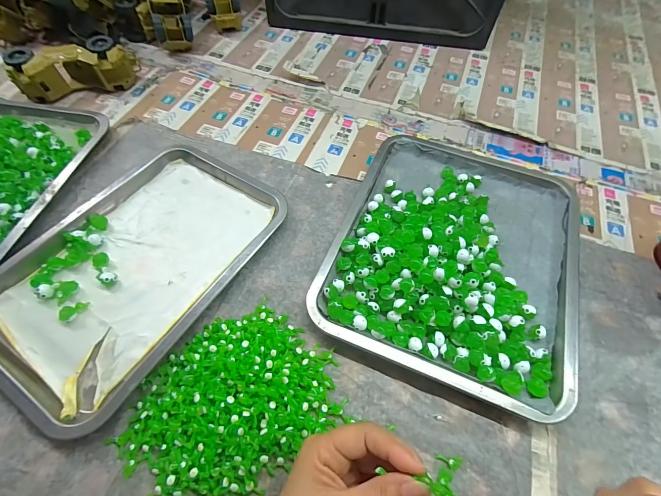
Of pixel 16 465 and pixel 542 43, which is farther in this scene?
pixel 542 43

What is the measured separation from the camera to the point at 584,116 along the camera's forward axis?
0.517 m

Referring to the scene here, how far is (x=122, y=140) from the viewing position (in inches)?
18.30

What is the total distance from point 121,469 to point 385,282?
0.284m

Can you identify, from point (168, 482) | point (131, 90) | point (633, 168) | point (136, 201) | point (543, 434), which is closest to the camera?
point (168, 482)

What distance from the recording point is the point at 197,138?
474mm

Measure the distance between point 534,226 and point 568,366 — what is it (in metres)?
0.177

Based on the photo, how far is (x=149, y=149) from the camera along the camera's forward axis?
45.2cm

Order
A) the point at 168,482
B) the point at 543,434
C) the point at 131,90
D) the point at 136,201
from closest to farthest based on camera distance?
the point at 168,482 < the point at 543,434 < the point at 136,201 < the point at 131,90

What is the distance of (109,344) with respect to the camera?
12.40 inches

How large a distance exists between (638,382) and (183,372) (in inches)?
17.19

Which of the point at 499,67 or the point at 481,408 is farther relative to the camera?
the point at 499,67

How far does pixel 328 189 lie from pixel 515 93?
38.9 cm

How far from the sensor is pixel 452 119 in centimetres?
50.7

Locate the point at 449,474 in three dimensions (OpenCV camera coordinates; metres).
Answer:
(0.100, 0.190, 0.266)

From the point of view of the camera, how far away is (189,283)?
35.5 cm

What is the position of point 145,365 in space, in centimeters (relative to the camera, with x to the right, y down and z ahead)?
(-16.8, 10.7, 28.9)

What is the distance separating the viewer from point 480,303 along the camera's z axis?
0.325 m

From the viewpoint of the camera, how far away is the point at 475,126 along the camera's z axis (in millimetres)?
500

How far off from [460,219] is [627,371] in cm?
21.9

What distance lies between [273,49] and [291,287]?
0.491 m

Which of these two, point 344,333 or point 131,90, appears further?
point 131,90

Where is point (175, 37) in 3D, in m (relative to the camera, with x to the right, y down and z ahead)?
(-0.272, -0.369, 0.558)
